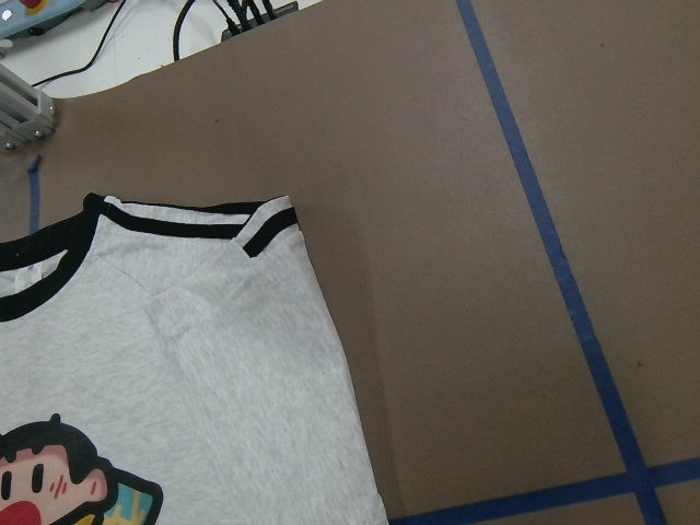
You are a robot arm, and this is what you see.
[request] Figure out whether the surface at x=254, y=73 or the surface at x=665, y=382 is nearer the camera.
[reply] the surface at x=665, y=382
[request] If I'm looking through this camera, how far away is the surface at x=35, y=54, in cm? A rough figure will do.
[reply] 68 cm
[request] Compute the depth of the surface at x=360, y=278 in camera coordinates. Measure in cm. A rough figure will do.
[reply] 35 cm
